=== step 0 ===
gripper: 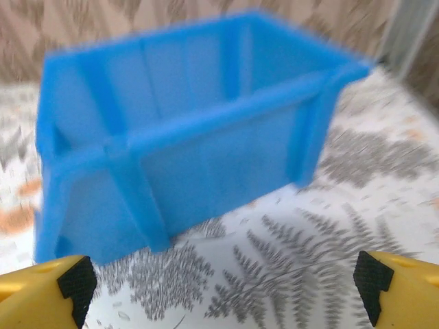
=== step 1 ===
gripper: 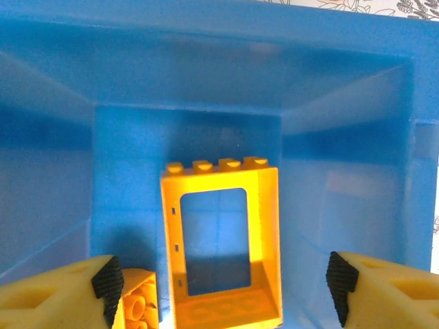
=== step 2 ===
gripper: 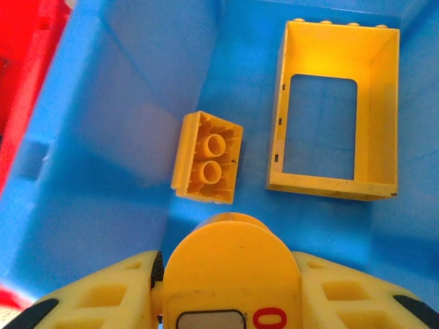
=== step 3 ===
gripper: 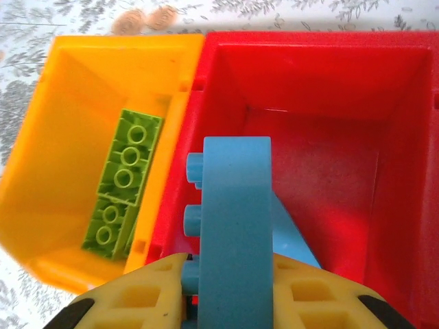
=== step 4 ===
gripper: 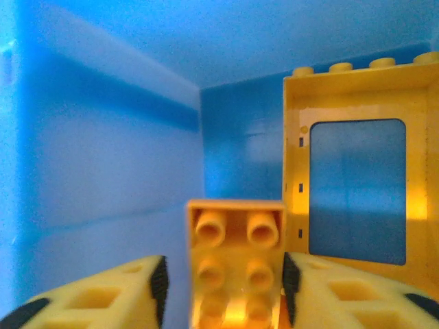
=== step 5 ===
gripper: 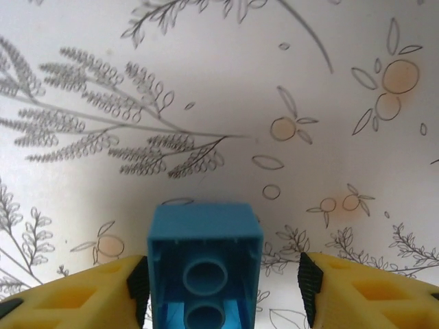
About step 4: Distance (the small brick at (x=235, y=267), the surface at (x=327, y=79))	91 millimetres.
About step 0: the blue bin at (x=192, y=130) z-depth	145 millimetres.
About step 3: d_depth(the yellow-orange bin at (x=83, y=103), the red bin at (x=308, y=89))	33 millimetres.
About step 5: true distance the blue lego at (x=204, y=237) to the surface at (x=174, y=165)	27 millimetres.
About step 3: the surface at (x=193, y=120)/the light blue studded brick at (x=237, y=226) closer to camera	The light blue studded brick at (x=237, y=226).
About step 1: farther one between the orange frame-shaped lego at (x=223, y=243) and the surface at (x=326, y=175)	The orange frame-shaped lego at (x=223, y=243).
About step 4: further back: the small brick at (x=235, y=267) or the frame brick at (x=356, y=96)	The frame brick.
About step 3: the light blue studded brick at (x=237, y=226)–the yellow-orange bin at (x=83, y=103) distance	185 millimetres.
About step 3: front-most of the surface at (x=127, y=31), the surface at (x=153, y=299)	The surface at (x=153, y=299).
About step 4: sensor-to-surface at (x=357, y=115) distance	134 millimetres.
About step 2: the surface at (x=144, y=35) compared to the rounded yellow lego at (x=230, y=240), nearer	The rounded yellow lego at (x=230, y=240).
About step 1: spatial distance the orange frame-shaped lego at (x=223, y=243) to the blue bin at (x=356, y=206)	97 millimetres.
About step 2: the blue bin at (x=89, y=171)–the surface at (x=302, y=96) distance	142 millimetres.
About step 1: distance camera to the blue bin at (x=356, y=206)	116 millimetres.
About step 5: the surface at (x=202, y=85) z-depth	82 millimetres.
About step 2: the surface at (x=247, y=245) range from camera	69 millimetres.
